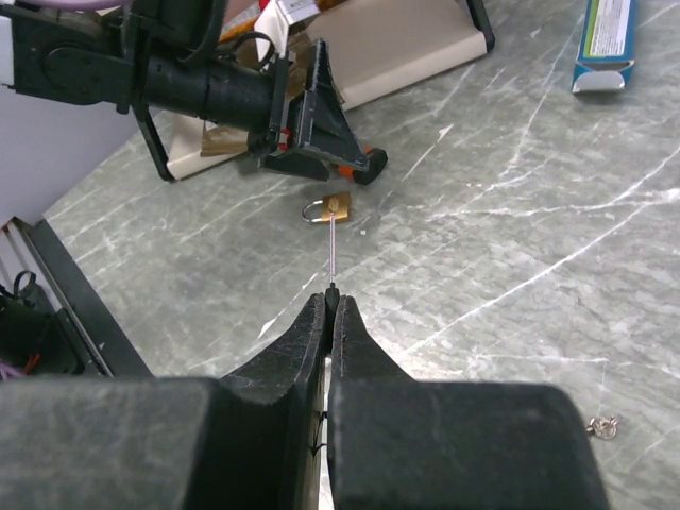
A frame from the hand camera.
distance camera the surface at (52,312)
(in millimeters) about 528 mm
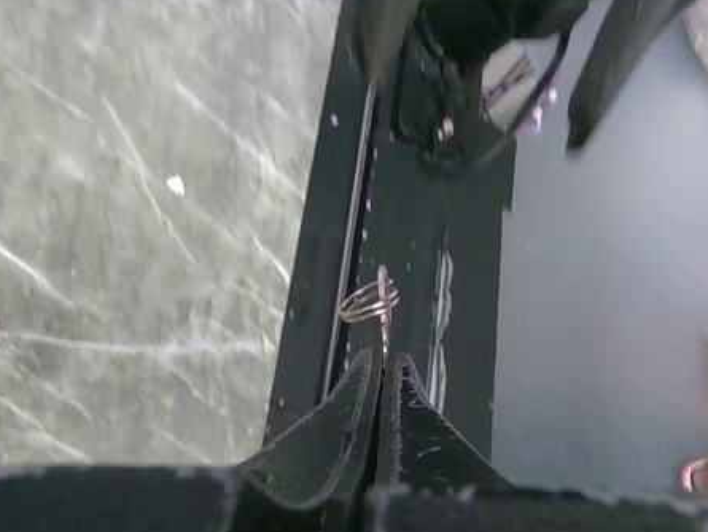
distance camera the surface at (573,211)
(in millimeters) about 511 mm
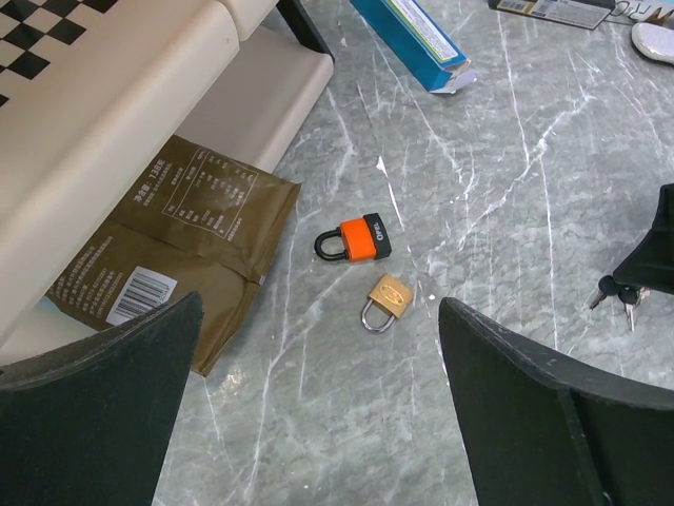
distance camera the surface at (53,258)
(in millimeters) about 156 mm
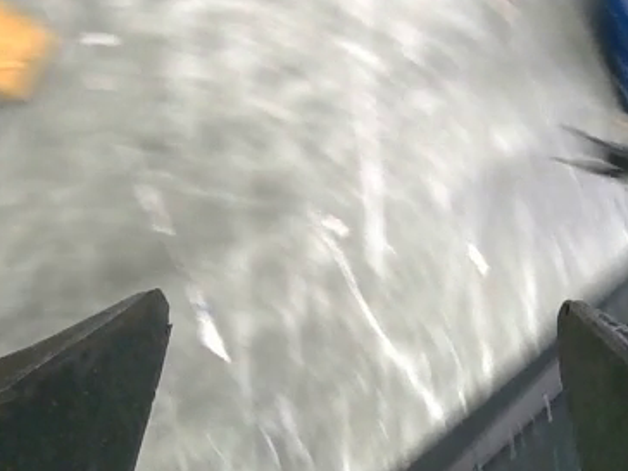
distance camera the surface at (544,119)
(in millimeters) about 456 mm
